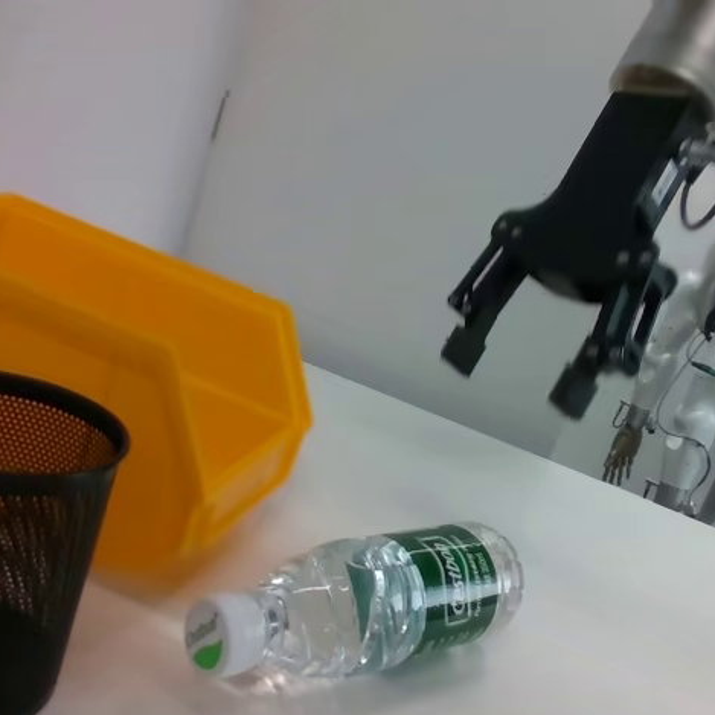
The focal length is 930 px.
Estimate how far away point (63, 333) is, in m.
0.404
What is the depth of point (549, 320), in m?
0.845
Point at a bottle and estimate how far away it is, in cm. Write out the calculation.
Position in the image: (359, 612)
Endpoints: (338, 539), (369, 674)
Size in the image = √((369 - 338)² + (674 - 539)²) = 139 px
Actual size ≈ 6.0 cm
Depth = focal length × actual size / size in the image = 930 × 6.0 / 139 = 40.1 cm
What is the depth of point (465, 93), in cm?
80.5
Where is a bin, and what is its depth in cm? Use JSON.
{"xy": [145, 368], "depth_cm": 39.8}
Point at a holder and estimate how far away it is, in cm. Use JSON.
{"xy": [22, 551], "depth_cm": 30.4}
